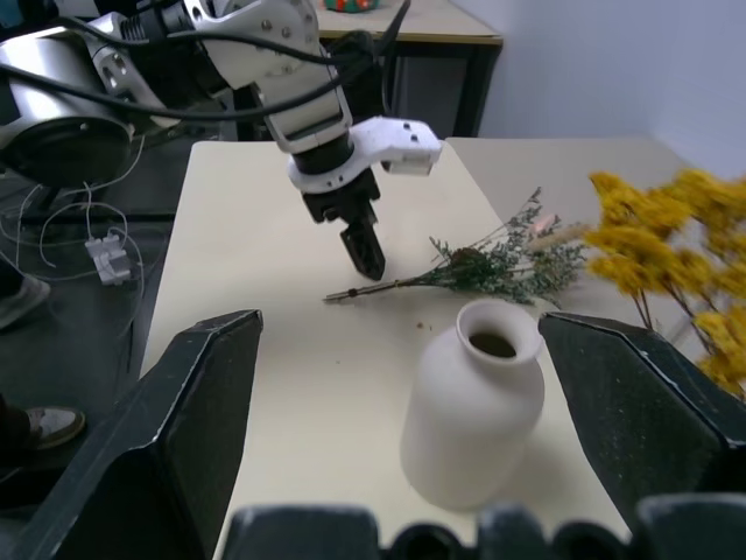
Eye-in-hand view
**Question:** With the gripper opened to 6 centimetres, will the bottle vase fit between the fingers?
**Answer:** Nope

**Question:** depth from camera for the bottle vase
Use cm. Tell me briefly.
**Answer:** Looking through the camera, the bottle vase is about 25.7 centimetres away.

